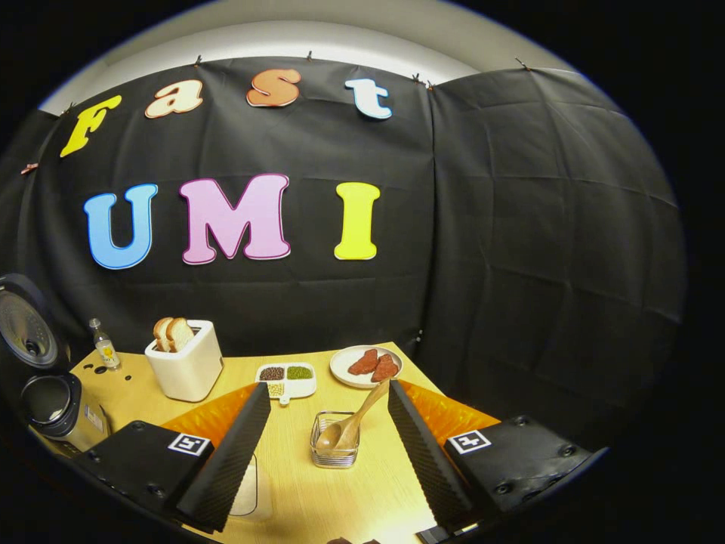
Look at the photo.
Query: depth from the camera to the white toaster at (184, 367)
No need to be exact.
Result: 367 mm.
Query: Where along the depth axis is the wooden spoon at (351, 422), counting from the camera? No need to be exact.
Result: 315 mm.
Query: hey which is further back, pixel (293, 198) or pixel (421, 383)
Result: Pixel (293, 198).
